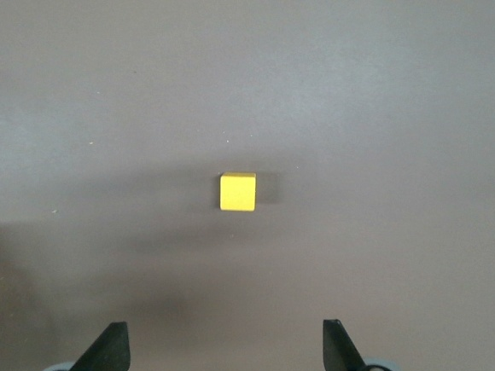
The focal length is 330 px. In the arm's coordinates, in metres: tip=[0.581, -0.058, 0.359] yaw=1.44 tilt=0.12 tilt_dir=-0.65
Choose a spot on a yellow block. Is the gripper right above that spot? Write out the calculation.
Yellow block: pixel (237, 185)
Going straight down, the gripper lands at: (251, 198)
Error right in the image ≈ -0.020 m
Error up in the image ≈ 0.020 m
Image right, in the arm's axes = (cos(yaw), sin(yaw)) = (cos(1.44), sin(1.44)) = (0.130, 0.991)
Image up, in the arm's axes = (-sin(yaw), cos(yaw)) = (-0.991, 0.130)
Move = error right × image right + error up × image up = -0.020 × (0.130, 0.991) + 0.020 × (-0.991, 0.130) = (-0.022, -0.017) m
Target = tip + move = (0.581, -0.058) + (-0.022, -0.017) = (0.559, -0.075) m
Length of the move = √((-0.022)² + (-0.017)²) = 0.028 m
Lined up (within 0.02 m)? 0.028 ≥ 0.02, so no
